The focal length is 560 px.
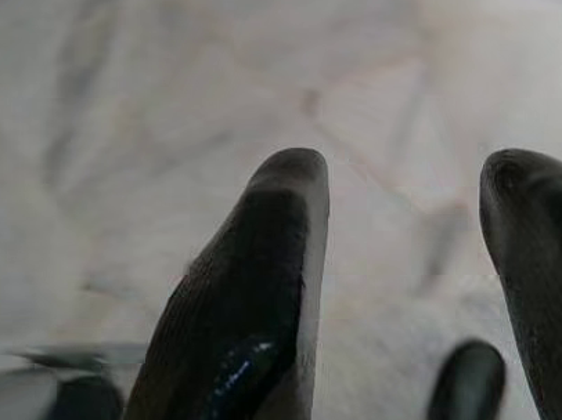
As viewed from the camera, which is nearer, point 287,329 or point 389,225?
point 287,329

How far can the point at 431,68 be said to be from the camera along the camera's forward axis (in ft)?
2.33

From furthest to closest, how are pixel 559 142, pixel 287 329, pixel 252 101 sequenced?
1. pixel 252 101
2. pixel 559 142
3. pixel 287 329

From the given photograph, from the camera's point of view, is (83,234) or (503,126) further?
(83,234)

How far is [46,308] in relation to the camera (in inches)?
33.47

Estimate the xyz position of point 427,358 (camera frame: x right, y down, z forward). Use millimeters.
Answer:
(159, 162, 623)

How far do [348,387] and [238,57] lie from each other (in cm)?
46.6

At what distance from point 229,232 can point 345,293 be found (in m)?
0.61

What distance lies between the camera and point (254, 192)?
0.08 m

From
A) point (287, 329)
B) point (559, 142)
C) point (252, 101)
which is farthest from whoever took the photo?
point (252, 101)

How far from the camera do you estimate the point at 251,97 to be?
2.588 ft

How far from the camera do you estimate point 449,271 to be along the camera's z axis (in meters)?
0.63

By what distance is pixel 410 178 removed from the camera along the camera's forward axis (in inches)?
26.14

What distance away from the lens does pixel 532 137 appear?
62.5 cm

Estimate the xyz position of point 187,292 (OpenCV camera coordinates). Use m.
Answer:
(-0.010, 0.009, 0.064)

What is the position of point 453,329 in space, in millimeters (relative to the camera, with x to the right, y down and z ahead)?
(188, 130, 617)

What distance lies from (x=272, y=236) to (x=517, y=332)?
0.04 m

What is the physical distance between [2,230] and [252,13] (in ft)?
1.62

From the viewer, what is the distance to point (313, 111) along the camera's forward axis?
2.483 feet

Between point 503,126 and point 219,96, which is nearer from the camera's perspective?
point 503,126

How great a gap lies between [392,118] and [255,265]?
0.67m

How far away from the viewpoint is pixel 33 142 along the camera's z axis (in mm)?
867

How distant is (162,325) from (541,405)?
0.05 meters
